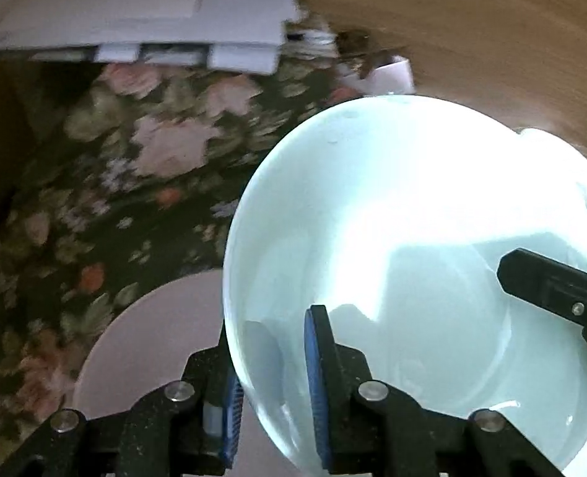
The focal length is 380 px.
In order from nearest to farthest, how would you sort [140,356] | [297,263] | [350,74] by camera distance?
[297,263] → [140,356] → [350,74]

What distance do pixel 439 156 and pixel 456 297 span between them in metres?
0.057

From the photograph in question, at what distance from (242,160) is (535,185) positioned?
201 mm

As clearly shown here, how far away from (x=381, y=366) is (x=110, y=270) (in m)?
0.188

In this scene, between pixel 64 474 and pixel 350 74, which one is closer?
pixel 64 474

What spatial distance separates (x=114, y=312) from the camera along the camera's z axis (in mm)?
216

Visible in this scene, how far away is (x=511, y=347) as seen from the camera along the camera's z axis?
0.133 metres

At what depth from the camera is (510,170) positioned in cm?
13.2

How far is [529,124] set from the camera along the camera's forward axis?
409 mm

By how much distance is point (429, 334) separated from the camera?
0.455ft

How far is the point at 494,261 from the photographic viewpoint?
5.73 inches

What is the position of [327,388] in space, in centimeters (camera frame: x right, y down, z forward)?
(0.8, 3.3, 8.0)

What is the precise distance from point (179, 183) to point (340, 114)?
7.57 inches

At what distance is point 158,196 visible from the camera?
0.908 ft

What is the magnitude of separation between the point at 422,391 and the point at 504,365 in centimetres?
3.8

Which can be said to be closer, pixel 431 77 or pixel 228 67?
pixel 228 67

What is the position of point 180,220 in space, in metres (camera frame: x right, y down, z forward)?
(-0.082, -0.013, 0.267)

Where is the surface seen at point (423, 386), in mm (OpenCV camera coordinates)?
(49, 56, 130)

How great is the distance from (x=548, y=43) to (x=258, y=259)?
1.416 feet

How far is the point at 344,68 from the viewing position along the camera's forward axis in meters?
0.288

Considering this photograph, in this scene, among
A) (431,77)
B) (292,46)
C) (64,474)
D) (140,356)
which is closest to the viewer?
(64,474)

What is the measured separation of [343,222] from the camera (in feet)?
0.462

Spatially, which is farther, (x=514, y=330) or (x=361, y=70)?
(x=361, y=70)
